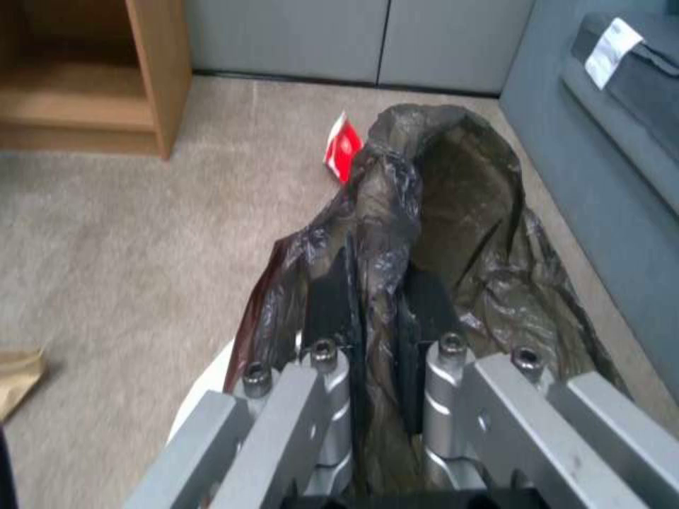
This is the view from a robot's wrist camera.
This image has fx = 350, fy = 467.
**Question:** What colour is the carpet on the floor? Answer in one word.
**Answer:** Beige

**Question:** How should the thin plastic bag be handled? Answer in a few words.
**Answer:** Gently, to avoid tearing it.

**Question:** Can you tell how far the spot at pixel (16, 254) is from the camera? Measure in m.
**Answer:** About 0.64 m.

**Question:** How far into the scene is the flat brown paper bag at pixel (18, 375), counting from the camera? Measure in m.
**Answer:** 0.51 m, roughly.

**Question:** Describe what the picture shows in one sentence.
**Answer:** A metal gripper is holding a dark, thin plastic bag above a carpeted floor, with a wooden shelf unit, grey panels and a few pieces of litter nearby.

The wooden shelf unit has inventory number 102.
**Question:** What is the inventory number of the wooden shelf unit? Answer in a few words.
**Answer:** Number 102

